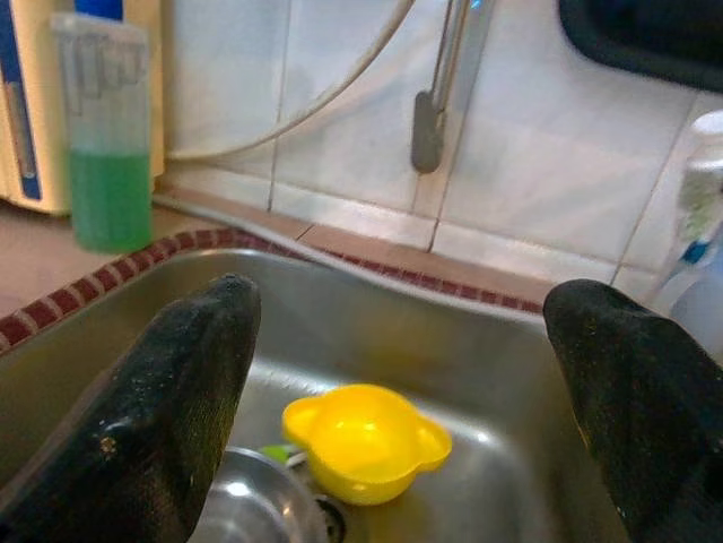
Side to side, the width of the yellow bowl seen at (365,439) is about 4.3 inches.
